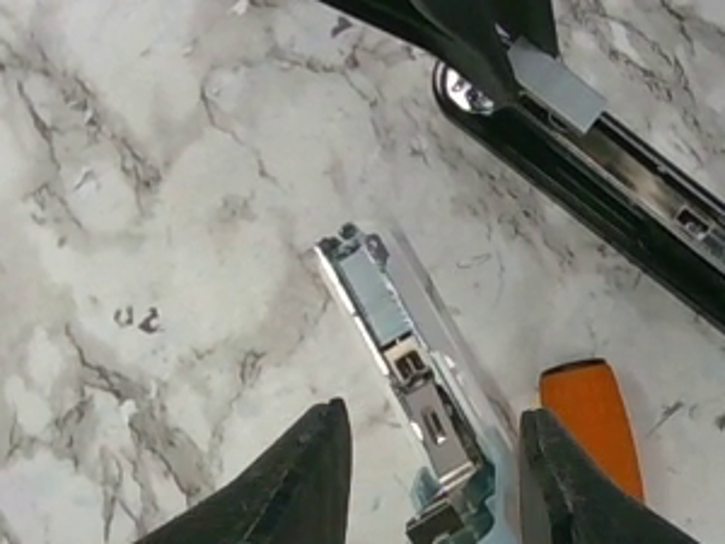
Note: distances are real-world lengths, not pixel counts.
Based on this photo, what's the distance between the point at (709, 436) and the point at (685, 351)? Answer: Approx. 2.9 centimetres.
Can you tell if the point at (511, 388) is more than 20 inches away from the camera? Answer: No.
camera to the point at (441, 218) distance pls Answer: Approx. 34.4 centimetres.
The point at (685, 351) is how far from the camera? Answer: Approx. 30.4 centimetres.
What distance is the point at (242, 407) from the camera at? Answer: Approx. 34.9 centimetres.
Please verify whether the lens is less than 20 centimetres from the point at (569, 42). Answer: No.
